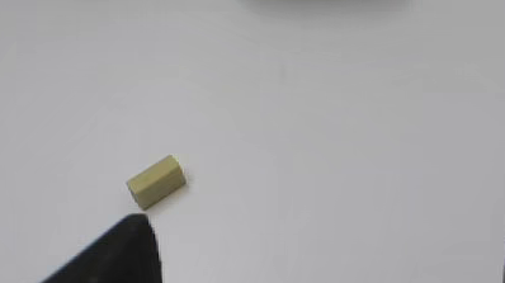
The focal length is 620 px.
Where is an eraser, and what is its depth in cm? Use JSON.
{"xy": [155, 180], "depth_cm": 36.4}
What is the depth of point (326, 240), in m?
0.366
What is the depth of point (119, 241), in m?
0.104
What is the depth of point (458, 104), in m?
0.433
